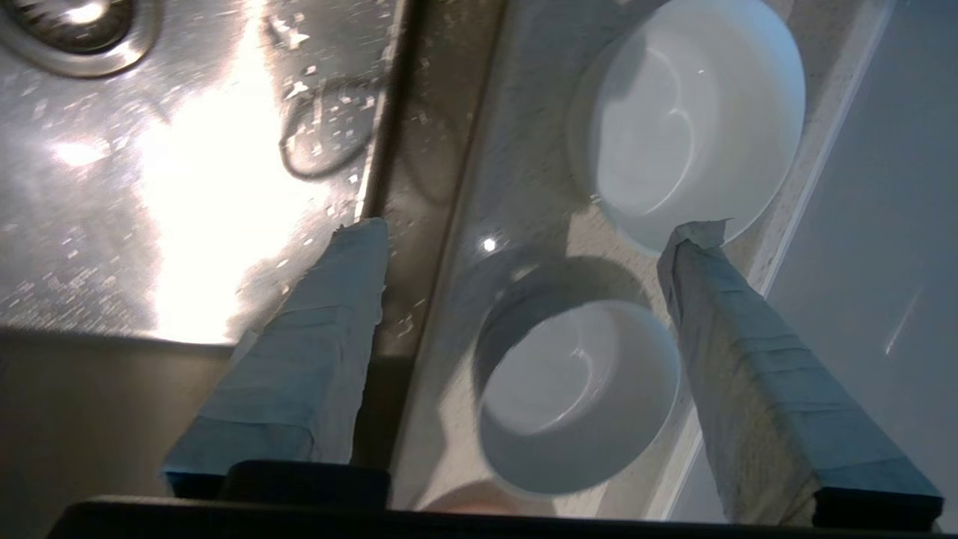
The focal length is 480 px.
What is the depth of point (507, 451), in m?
0.302
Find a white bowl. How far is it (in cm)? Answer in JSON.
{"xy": [686, 114], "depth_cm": 28.5}
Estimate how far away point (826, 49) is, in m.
0.286
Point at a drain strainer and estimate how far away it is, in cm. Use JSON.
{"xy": [84, 38], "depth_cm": 34.3}
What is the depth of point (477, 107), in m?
0.264
